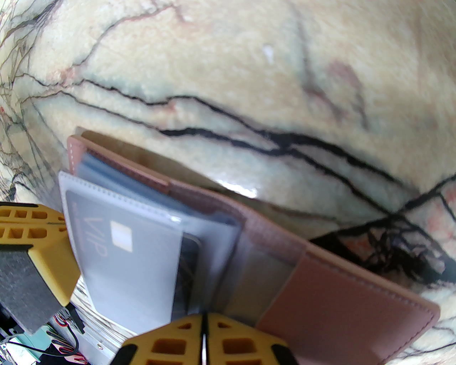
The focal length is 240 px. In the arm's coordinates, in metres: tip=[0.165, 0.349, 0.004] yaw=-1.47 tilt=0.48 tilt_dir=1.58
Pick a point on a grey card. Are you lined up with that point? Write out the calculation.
Grey card: at (117, 256)
Spot straight below the gripper: (213, 301)
Error right in the picture ≈ -0.031 m
Error up in the picture ≈ 0.025 m
Picture right, in the arm's axes = (cos(yaw), sin(yaw)) = (cos(-1.47), sin(-1.47)) = (0.101, -0.995)
Picture up, in the arm's axes = (-sin(yaw), cos(yaw)) = (0.995, 0.101)
Move = error right · picture right + error up · picture up = -0.031 · (0.101, -0.995) + 0.025 · (0.995, 0.101) = (0.022, 0.033) m
Target = tip + move = (0.165, 0.349) + (0.022, 0.033) = (0.187, 0.382) m
Distance to move = √(0.022² + 0.033²) = 0.040 m
Lined up (within 0.02 m)? 0.040 ≥ 0.02, so no
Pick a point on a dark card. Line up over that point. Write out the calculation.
Dark card: at (187, 264)
Spot straight below the gripper: (213, 301)
Error right in the picture ≈ -0.004 m
Error up in the picture ≈ 0.030 m
Picture right, in the arm's axes = (cos(yaw), sin(yaw)) = (cos(-1.47), sin(-1.47)) = (0.101, -0.995)
Picture up, in the arm's axes = (-sin(yaw), cos(yaw)) = (0.995, 0.101)
Move = error right · picture right + error up · picture up = -0.004 · (0.101, -0.995) + 0.030 · (0.995, 0.101) = (0.029, 0.007) m
Target = tip + move = (0.165, 0.349) + (0.029, 0.007) = (0.194, 0.356) m
Distance to move = √(0.029² + 0.007²) = 0.030 m
Lined up before moving (within 0.02 m)? 0.030 ≥ 0.02, so no
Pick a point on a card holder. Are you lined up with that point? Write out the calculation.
Card holder: at (356, 296)
Spot straight below the gripper: (213, 301)
Error right in the picture ≈ 0.048 m
Error up in the picture ≈ 0.033 m
Picture right, in the arm's axes = (cos(yaw), sin(yaw)) = (cos(-1.47), sin(-1.47)) = (0.101, -0.995)
Picture up, in the arm's axes = (-sin(yaw), cos(yaw)) = (0.995, 0.101)
Move = error right · picture right + error up · picture up = 0.048 · (0.101, -0.995) + 0.033 · (0.995, 0.101) = (0.038, -0.044) m
Target = tip + move = (0.165, 0.349) + (0.038, -0.044) = (0.203, 0.305) m
Distance to move = √(0.038² + (-0.044)²) = 0.058 m
Lined up (within 0.02 m)? 0.058 ≥ 0.02, so no
